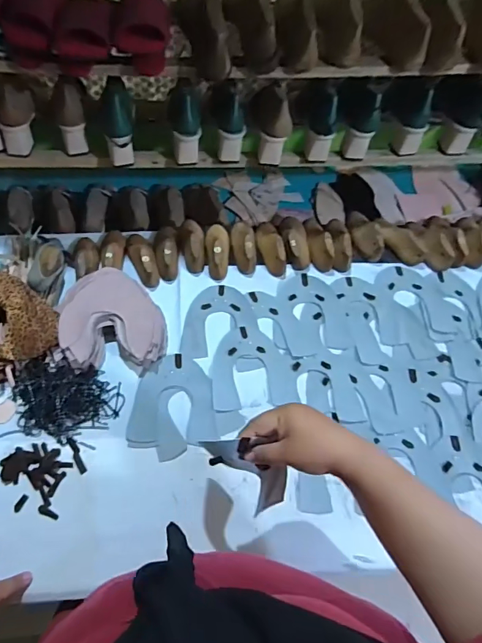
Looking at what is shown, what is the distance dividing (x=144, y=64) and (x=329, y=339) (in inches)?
23.28

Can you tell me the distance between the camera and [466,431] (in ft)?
2.56

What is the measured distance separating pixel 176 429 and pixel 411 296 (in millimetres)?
561

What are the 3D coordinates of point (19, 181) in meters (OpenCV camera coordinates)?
(-0.621, -0.389, 1.136)

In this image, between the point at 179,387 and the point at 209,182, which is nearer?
the point at 179,387

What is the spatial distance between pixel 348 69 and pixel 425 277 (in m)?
0.44

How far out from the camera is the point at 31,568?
0.57m

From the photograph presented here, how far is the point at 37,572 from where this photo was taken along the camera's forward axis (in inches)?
22.40

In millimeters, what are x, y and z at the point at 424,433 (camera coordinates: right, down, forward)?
(309, 195, 771)

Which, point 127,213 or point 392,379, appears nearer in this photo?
point 392,379

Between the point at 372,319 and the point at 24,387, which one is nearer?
the point at 24,387

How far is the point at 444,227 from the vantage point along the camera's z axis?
1024mm

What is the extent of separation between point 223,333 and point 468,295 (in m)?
0.52

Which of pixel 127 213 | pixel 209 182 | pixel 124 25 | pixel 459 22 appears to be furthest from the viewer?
pixel 209 182

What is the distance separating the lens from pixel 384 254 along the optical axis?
0.99 meters

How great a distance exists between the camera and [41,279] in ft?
2.50

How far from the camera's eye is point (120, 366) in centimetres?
76.5

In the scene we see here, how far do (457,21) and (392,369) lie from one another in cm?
58.6

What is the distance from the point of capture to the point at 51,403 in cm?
67.6

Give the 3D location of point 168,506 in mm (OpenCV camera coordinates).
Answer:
(-118, 294, 651)

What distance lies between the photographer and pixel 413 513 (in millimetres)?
419

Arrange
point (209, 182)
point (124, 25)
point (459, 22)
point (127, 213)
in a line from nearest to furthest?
point (124, 25), point (459, 22), point (127, 213), point (209, 182)

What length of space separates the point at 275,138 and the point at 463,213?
67.5cm
